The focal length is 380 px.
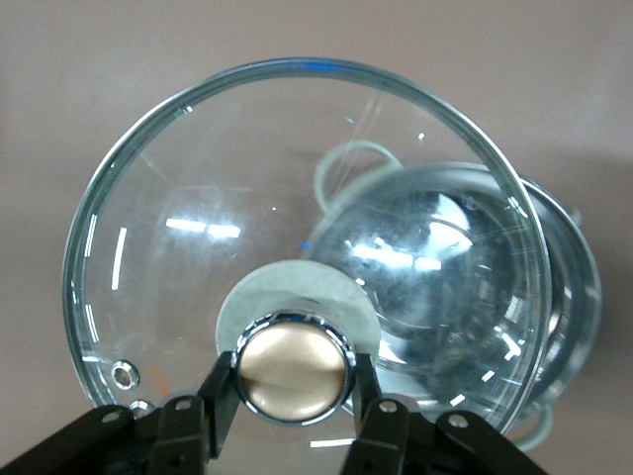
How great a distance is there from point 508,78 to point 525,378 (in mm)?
322

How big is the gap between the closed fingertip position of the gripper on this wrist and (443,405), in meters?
0.100

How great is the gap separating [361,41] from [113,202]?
0.315m

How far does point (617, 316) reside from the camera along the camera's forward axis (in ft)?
1.395

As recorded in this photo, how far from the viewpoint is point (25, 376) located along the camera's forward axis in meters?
0.511

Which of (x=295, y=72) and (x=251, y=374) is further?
(x=295, y=72)

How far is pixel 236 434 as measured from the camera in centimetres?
24.7

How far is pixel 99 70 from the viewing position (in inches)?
16.67

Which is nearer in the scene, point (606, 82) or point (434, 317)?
point (434, 317)

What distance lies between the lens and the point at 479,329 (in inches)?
8.66

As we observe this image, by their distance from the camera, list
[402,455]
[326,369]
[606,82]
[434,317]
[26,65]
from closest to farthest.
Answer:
[402,455] < [326,369] < [434,317] < [606,82] < [26,65]

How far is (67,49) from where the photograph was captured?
0.422m

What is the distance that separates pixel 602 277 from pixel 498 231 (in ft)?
1.016

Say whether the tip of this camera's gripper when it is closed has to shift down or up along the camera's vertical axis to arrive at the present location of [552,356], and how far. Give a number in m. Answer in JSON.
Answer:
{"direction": "down", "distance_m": 0.041}

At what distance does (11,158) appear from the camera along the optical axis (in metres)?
0.452

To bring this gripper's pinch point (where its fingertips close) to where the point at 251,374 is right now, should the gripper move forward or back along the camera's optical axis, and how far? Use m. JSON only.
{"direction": "back", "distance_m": 0.029}

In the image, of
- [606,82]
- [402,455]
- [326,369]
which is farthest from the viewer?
[606,82]

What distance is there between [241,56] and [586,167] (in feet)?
1.256

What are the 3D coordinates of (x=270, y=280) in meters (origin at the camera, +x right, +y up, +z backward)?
(-0.020, -0.015, -0.153)

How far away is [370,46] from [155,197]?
0.297 meters

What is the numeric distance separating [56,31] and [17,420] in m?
0.505

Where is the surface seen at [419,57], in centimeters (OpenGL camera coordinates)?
(10.4, 19.0, -39.3)

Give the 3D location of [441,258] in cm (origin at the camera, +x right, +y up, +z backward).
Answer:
(7.4, -1.0, -23.2)

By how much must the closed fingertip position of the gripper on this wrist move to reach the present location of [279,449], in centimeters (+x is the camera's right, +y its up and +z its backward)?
(-1.5, -6.9, -7.7)

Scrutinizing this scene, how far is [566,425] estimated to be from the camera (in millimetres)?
454

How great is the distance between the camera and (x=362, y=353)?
159 millimetres

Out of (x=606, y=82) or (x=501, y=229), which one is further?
(x=606, y=82)
